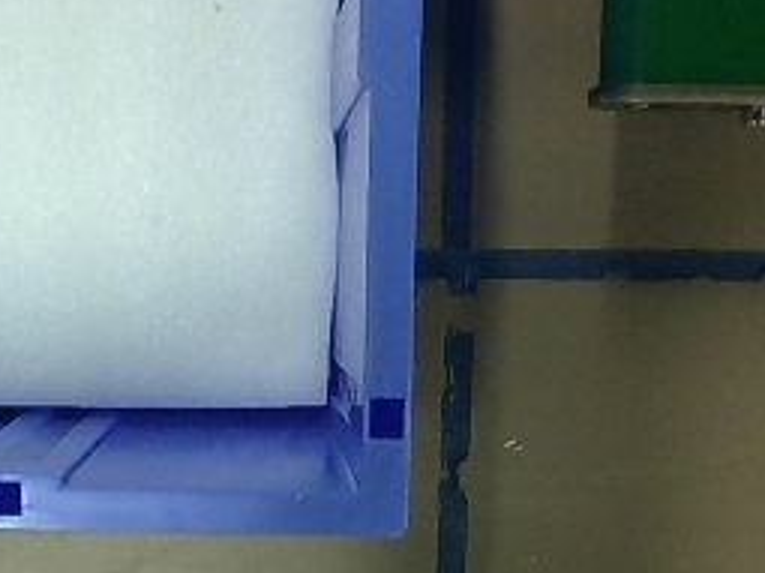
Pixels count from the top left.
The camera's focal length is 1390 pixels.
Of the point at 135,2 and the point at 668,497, the point at 668,497 is lower.
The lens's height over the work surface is 47.0 cm.
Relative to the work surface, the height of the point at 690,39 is 7.2 cm.
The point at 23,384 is 3.5 cm above the work surface.
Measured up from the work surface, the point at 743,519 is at 0.0 cm.
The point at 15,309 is 3.4 cm above the work surface.
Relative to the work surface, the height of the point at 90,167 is 3.3 cm.
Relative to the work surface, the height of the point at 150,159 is 3.2 cm.
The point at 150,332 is 3.4 cm above the work surface.
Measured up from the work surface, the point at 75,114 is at 3.3 cm.
